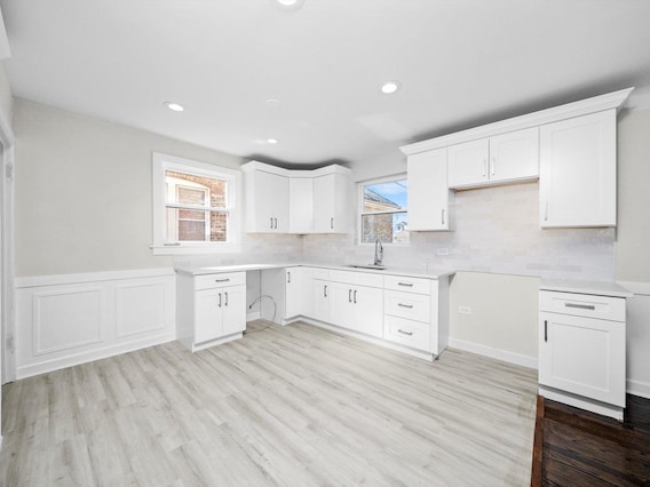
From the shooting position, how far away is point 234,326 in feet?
11.2

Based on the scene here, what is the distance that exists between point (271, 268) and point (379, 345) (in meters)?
1.78

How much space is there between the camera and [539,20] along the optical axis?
1.53 metres

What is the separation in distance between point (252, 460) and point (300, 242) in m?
3.70

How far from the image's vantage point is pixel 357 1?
4.71 feet

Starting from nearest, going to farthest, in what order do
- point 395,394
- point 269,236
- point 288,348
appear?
point 395,394
point 288,348
point 269,236

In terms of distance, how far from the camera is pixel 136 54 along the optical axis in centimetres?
188

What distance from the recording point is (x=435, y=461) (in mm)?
1555

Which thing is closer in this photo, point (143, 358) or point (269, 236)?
point (143, 358)

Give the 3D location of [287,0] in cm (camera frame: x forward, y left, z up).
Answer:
(141, 19, 125)

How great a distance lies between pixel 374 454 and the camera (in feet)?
5.28

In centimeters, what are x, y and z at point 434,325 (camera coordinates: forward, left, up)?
(282, -114, -85)

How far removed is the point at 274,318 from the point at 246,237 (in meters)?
1.32

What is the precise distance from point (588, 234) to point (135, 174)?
15.3 ft

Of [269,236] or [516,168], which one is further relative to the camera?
[269,236]

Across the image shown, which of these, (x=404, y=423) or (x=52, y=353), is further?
(x=52, y=353)

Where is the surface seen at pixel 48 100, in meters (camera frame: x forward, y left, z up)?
(2.55, 2.53, 1.31)

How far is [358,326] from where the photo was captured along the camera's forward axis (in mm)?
3455

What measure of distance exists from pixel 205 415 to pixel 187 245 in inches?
88.9

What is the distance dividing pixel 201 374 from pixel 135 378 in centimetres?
56

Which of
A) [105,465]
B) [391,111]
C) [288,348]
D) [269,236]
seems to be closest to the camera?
[105,465]

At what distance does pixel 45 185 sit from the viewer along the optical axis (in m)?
2.64

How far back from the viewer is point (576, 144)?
2.26m
